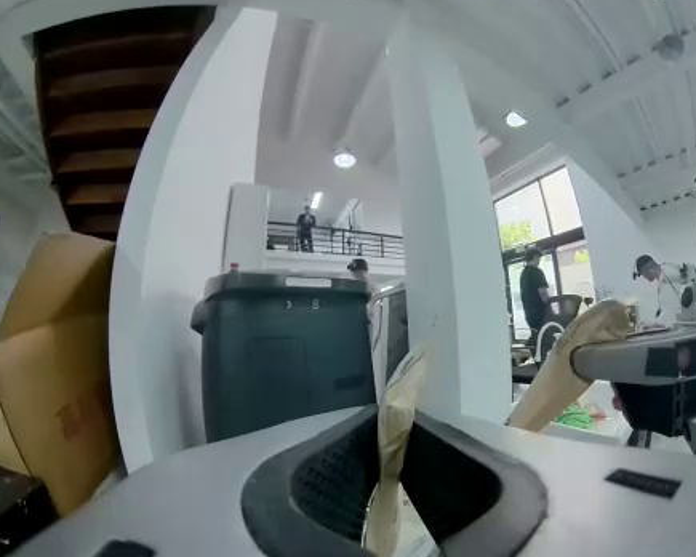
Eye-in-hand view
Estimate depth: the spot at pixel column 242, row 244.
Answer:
1.62 metres
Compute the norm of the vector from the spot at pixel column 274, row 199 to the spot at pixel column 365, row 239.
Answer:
2.74 metres
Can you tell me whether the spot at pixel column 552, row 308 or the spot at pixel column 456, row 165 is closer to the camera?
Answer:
the spot at pixel column 456, row 165
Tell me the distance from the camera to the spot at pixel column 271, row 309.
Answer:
0.67 metres
